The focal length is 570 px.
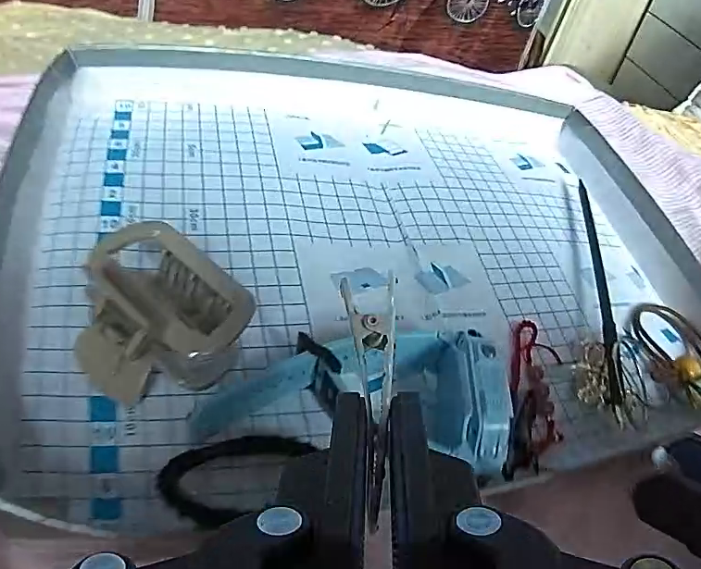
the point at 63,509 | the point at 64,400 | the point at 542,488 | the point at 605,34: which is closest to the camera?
the point at 63,509

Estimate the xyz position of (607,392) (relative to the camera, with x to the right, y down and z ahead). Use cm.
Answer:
(11.4, 4.9, 23.3)

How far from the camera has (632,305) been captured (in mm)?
298

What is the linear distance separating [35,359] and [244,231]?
109 mm

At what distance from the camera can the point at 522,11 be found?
1022 millimetres

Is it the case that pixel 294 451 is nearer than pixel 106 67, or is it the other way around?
pixel 294 451

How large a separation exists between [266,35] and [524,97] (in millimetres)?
203

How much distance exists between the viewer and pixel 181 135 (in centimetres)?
28.6

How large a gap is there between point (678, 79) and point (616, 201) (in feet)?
3.066

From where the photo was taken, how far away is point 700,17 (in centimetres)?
92.8

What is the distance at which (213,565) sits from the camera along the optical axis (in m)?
0.070

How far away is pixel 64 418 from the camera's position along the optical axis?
175 millimetres

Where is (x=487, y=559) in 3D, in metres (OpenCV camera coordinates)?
(0.019, 0.040, 0.073)

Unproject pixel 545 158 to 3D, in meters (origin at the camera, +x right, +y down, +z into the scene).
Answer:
(0.137, -0.088, 0.377)

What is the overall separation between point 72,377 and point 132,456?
0.038m

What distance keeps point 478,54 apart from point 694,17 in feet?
1.613

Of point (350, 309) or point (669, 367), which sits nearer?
point (350, 309)

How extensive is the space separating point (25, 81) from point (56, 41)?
0.079 m

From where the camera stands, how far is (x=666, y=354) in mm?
272

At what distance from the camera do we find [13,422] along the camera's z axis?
16.4 cm

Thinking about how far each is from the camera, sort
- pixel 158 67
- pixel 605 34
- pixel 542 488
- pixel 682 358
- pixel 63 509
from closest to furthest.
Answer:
pixel 63 509 → pixel 542 488 → pixel 682 358 → pixel 158 67 → pixel 605 34

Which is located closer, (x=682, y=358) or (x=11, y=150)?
(x=11, y=150)

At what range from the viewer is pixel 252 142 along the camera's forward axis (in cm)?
29.6
